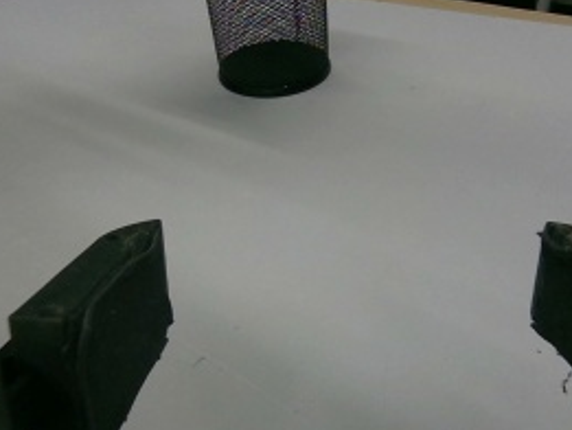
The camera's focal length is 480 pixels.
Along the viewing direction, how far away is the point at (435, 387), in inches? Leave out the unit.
6.4
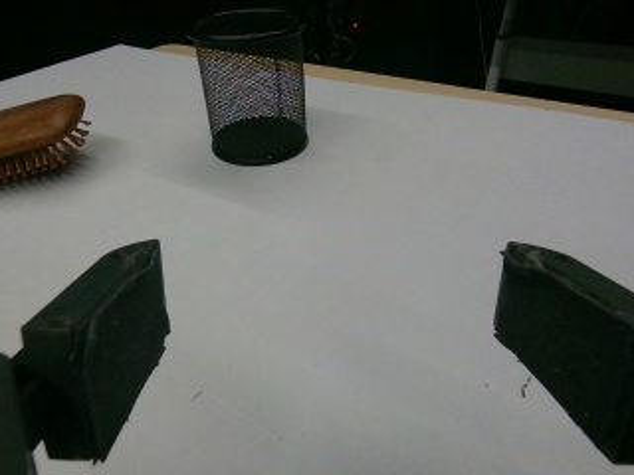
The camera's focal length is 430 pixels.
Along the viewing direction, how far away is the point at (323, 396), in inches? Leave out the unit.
7.3
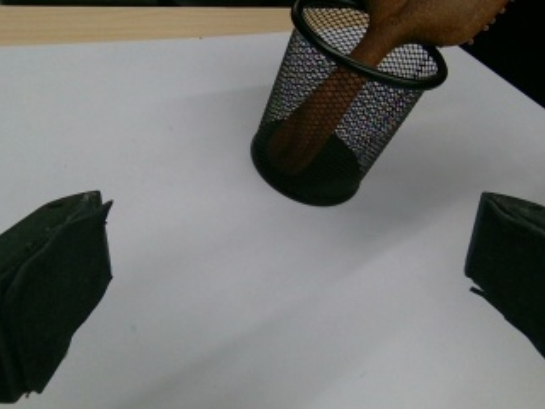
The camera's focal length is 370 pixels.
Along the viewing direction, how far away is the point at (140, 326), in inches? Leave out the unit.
6.4
